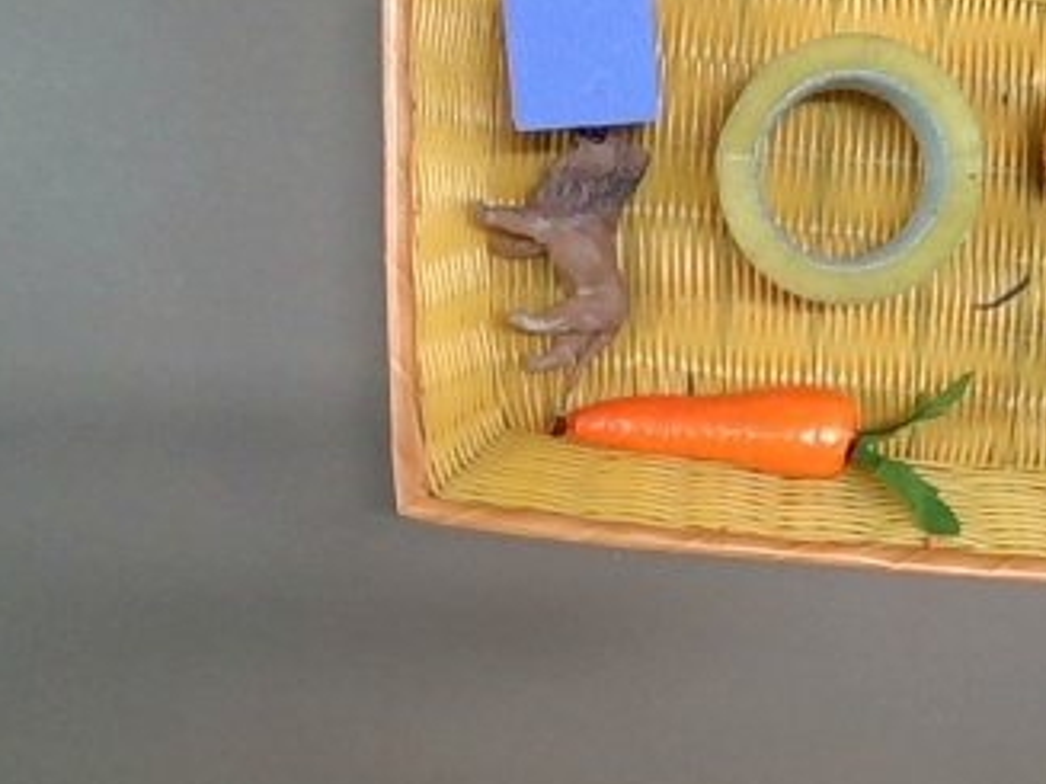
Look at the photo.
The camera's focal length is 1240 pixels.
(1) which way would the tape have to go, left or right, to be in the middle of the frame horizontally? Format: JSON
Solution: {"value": "left"}
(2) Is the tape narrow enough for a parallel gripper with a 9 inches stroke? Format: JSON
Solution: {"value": true}
